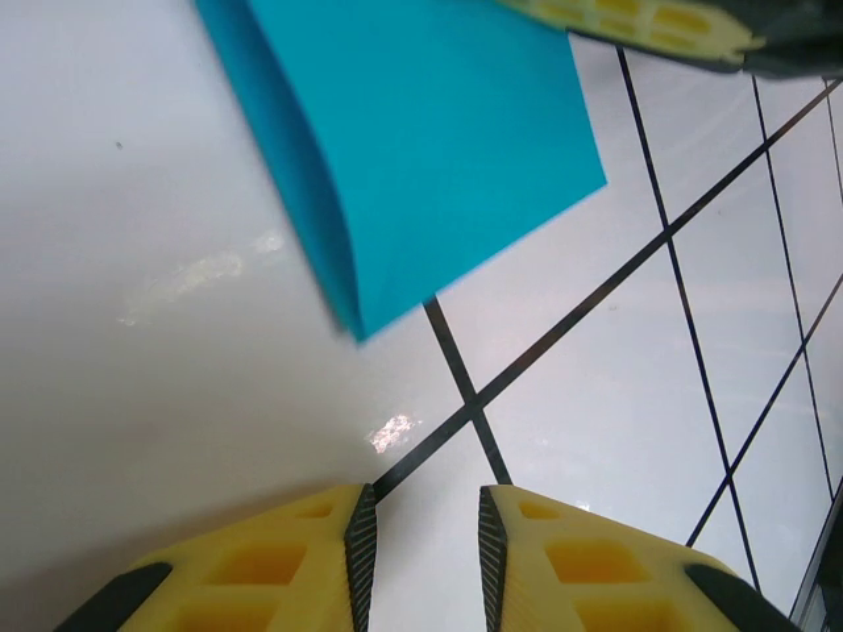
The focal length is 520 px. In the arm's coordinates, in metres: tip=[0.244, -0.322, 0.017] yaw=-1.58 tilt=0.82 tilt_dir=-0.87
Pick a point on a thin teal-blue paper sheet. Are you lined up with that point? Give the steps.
Thin teal-blue paper sheet: pixel (423, 131)
Going straight down, the gripper lands at: (391, 494)
Error right in the picture ≈ 0.005 m
Error up in the picture ≈ 0.072 m
Picture right, in the arm's axes = (cos(yaw), sin(yaw)) = (cos(-1.58), sin(-1.58)) = (-0.009, -1.000)
Picture up, in the arm's axes = (-sin(yaw), cos(yaw)) = (1.000, -0.009)
Move = error right × picture right + error up × picture up = 0.005 × (-0.009, -1.000) + 0.072 × (1.000, -0.009) = (0.072, -0.006) m
New position = tip + move = (0.244, -0.322) + (0.072, -0.006) = (0.316, -0.328) m
Distance to move = √(0.072² + (-0.006)²) = 0.072 m
Lined up (within 0.02 m)? 0.072 ≥ 0.02, so no
